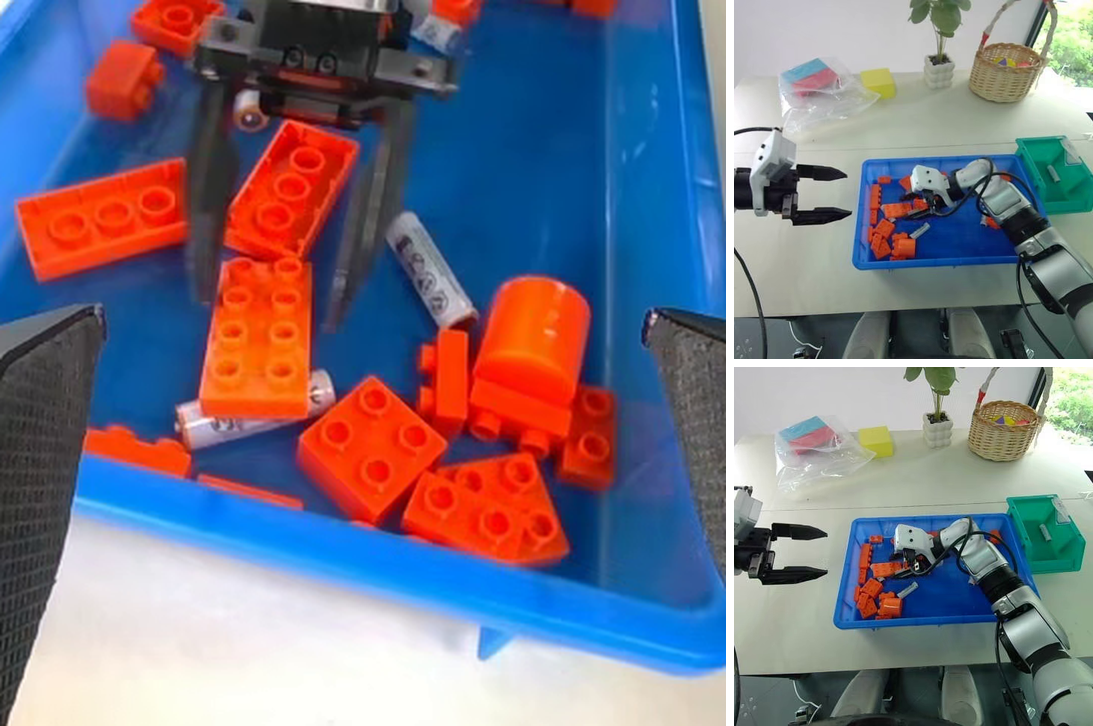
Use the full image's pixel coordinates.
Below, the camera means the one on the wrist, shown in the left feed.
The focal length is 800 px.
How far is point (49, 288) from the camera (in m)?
0.252
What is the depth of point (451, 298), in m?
0.250
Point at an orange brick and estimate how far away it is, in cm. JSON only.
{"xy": [260, 336], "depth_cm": 22.9}
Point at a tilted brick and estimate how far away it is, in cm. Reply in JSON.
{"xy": [294, 186], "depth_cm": 27.6}
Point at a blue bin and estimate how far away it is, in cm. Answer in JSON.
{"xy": [626, 292], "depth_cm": 25.2}
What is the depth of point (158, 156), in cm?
29.1
